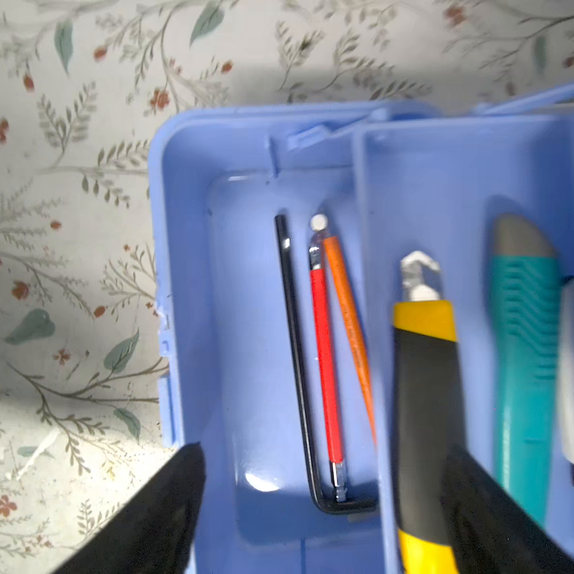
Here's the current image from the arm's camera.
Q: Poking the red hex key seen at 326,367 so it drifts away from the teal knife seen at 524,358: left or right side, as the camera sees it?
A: right
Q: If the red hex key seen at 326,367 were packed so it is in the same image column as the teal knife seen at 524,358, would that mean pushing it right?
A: yes
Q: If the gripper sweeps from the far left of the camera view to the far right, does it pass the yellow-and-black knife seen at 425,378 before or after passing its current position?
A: after
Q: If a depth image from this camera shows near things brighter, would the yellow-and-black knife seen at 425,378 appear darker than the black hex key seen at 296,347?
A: no
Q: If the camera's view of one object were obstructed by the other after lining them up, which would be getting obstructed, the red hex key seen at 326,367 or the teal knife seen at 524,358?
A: the red hex key
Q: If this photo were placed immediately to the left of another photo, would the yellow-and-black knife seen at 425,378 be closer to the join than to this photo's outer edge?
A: yes
